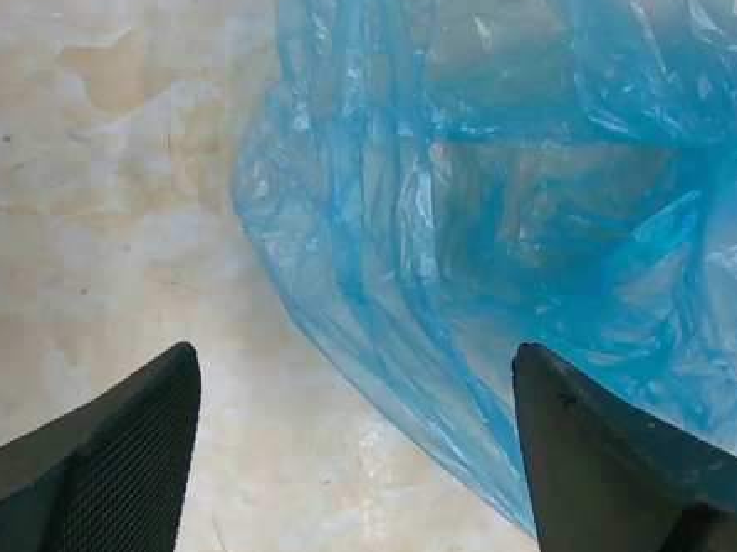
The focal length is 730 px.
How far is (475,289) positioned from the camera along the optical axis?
12.14 inches

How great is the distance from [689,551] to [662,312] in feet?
0.846

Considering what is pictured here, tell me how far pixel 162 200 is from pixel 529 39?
0.161 meters

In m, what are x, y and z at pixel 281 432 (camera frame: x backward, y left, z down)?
(-0.301, 0.036, 0.065)

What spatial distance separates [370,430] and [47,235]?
0.153 metres

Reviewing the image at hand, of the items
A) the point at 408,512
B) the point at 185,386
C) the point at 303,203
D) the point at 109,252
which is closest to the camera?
the point at 185,386

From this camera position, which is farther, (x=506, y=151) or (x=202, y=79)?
(x=506, y=151)

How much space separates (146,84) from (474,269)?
0.151 meters

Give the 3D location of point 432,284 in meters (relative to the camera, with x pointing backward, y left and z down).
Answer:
(-0.302, -0.026, 0.003)

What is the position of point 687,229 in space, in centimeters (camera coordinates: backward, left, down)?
(-31.6, -13.8, -2.0)

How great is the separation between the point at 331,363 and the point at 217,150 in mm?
99

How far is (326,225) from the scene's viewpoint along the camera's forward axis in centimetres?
29.4

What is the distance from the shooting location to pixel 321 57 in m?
0.291

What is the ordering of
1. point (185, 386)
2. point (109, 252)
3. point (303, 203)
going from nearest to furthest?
point (185, 386)
point (109, 252)
point (303, 203)

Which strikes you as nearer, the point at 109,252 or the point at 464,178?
the point at 109,252

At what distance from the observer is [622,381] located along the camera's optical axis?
0.983 feet

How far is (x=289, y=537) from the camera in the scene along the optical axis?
1.004ft

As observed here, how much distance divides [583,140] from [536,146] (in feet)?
0.068

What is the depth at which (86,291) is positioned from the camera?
269mm

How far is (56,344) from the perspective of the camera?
0.267m

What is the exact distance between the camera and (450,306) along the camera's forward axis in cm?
30.4

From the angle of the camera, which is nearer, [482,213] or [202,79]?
[202,79]

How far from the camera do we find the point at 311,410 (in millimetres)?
306
